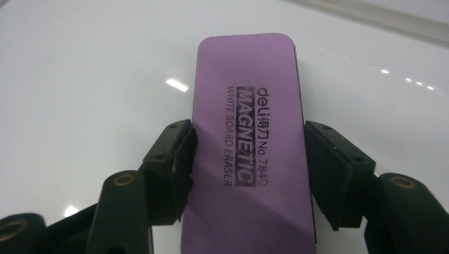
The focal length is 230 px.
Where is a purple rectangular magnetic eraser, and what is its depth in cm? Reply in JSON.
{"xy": [248, 217], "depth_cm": 8.0}
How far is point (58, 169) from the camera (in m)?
0.137
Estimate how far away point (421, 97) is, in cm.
13.1
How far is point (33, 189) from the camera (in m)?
0.134
